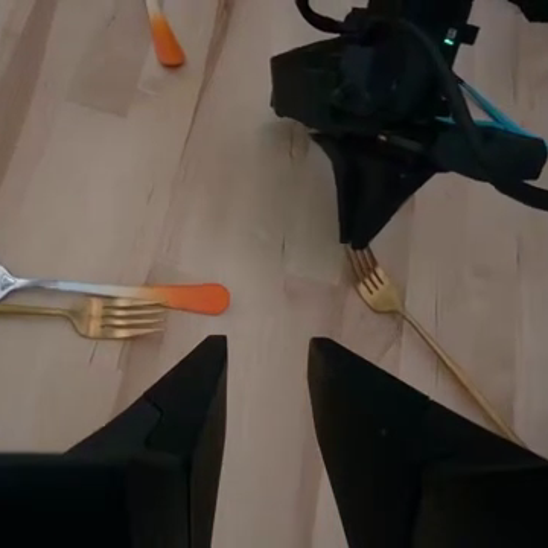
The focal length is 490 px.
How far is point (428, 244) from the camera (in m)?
0.38
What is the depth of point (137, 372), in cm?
31.3
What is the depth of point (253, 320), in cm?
33.8
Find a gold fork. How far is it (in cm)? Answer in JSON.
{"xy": [376, 289], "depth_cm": 36.0}
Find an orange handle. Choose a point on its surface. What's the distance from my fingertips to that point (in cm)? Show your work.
Where the fingertips would meet: pixel (275, 365), depth ≈ 11.0 cm
Orange handle: pixel (204, 299), depth ≈ 33.3 cm
Forward = object depth − fingertip depth = 33.3 − 11.0 = 22.3 cm
Right of the fingertips ≈ -2.7 cm
Down from the fingertips ≈ -0.5 cm
Straight-line distance = √(forward² + right² + down²) = √(22.3² + (-2.7)² + (-0.5)²) = 22.5 cm
